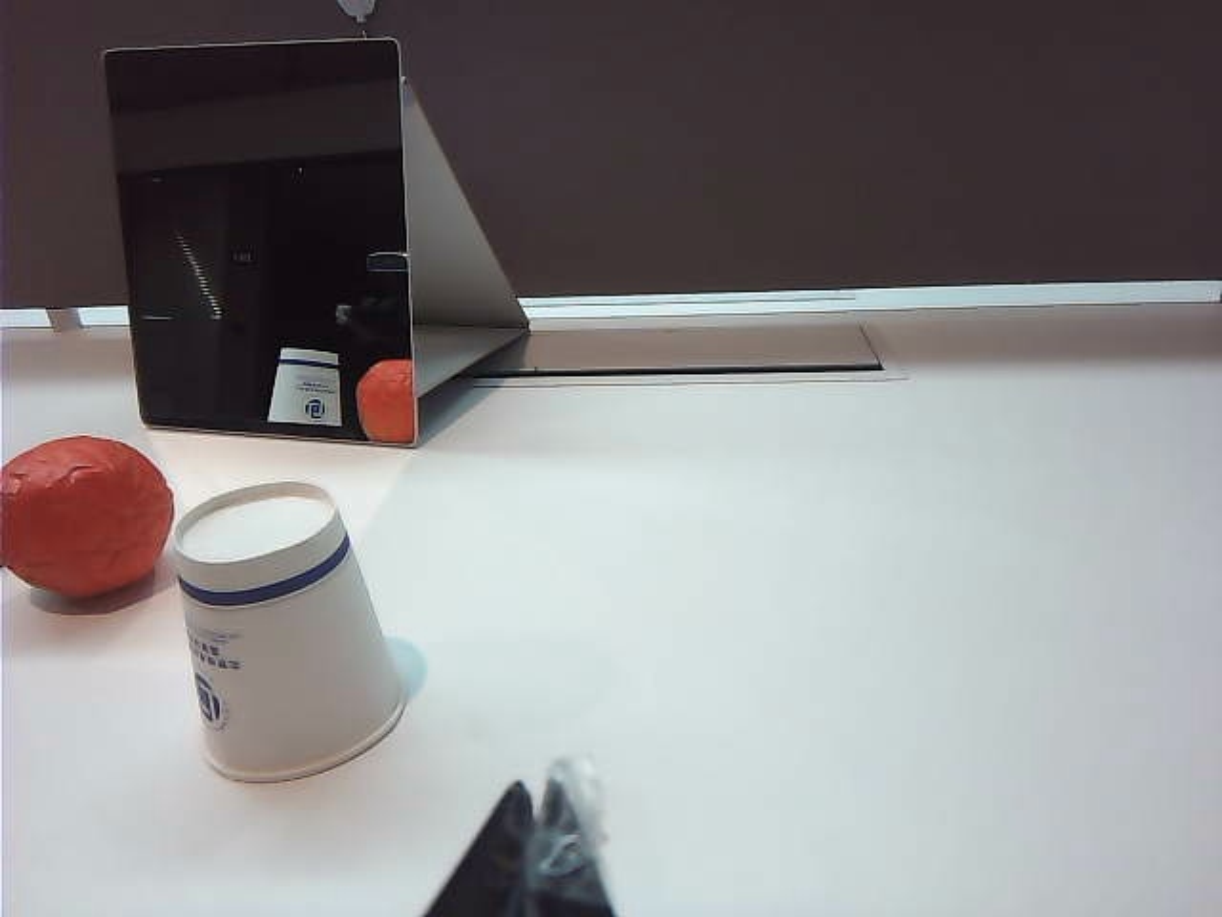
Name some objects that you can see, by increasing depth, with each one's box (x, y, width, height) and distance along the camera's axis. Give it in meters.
white paper cup: [174, 483, 233, 298], 0.294 m
red ball: [0, 436, 174, 162], 0.375 m
red ball: [357, 359, 59, 84], 0.529 m
white paper cup: [267, 348, 75, 78], 0.545 m

